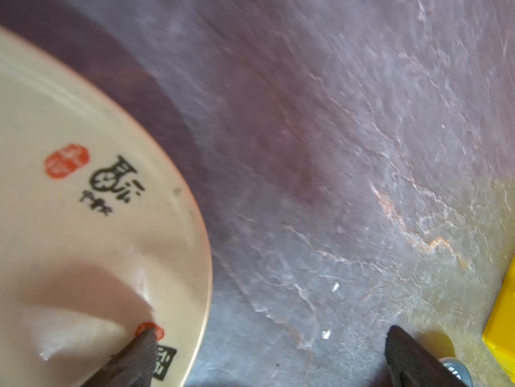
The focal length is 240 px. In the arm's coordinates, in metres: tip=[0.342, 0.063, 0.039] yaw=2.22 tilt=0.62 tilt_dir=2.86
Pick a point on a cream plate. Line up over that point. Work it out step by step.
Cream plate: at (30, 216)
Going straight down, the gripper lands at: (243, 305)
Gap right in the image ≈ -0.073 m
Gap up in the image ≈ 0.050 m
Image right, in the arm's axes = (cos(yaw), sin(yaw)) = (cos(2.22), sin(2.22)) = (-0.605, 0.797)
Image up, in the arm's axes = (-sin(yaw), cos(yaw)) = (-0.797, -0.605)
Move = gap right × image right + gap up × image up = -0.073 × (-0.605, 0.797) + 0.050 × (-0.797, -0.605) = (0.004, -0.088) m
New position = tip + move = (0.342, 0.063) + (0.004, -0.088) = (0.346, -0.025) m
Distance to move = √(0.004² + (-0.088)²) = 0.088 m
Lined up before the move (within 0.02 m)? 0.088 ≥ 0.02, so no
